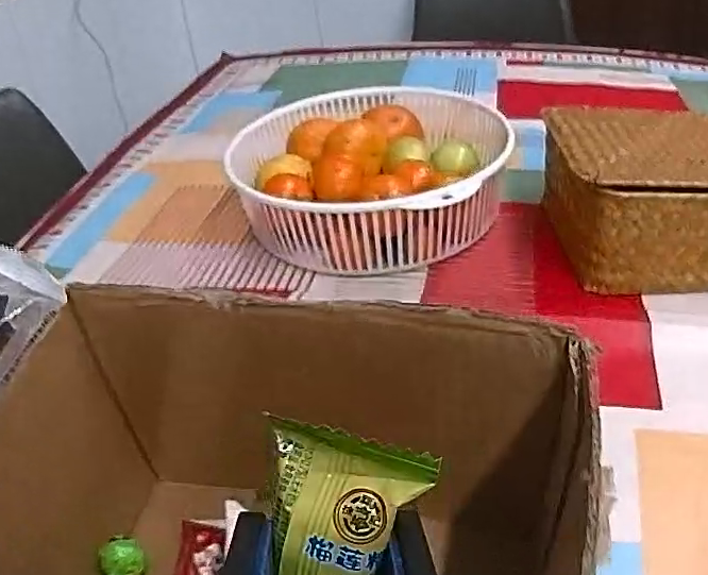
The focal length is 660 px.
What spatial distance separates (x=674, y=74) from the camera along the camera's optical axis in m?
0.90

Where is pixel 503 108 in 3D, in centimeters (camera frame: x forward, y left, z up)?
(80.9, -19.2, 23.2)

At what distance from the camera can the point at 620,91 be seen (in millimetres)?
843

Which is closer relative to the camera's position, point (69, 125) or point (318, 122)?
point (318, 122)

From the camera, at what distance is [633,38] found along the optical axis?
2.14m

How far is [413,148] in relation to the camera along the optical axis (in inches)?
22.96

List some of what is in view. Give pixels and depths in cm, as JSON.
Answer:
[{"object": "green lollipop", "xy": [117, 569], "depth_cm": 30.2}, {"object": "red packet", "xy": [200, 553], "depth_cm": 32.2}, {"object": "open cardboard box", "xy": [349, 356], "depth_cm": 26.4}, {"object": "closed woven box", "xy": [694, 197], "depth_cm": 42.7}, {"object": "green snack packet", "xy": [333, 526], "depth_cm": 10.8}]

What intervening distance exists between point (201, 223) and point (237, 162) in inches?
3.36

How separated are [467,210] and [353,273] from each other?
0.10m

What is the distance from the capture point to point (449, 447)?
281 millimetres

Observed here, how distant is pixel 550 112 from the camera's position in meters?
0.55

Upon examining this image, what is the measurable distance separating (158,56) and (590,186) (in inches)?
64.87

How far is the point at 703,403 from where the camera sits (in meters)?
0.38

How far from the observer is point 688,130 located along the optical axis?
0.51 meters

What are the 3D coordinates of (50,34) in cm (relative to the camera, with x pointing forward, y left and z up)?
(133.4, 69.4, 60.7)

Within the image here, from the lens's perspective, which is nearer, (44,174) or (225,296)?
(225,296)

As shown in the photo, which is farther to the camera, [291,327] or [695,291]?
[695,291]

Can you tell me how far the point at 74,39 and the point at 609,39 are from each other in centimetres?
180.4
